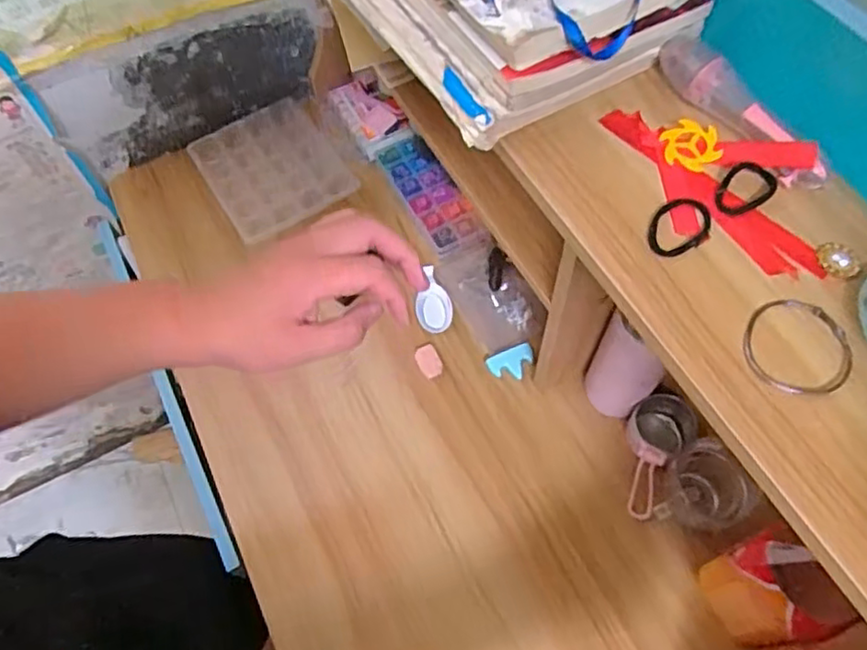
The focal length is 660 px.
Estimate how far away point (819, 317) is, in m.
0.364
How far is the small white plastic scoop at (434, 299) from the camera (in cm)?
82.0
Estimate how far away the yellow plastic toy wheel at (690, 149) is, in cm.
43.9
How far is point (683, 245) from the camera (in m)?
0.408
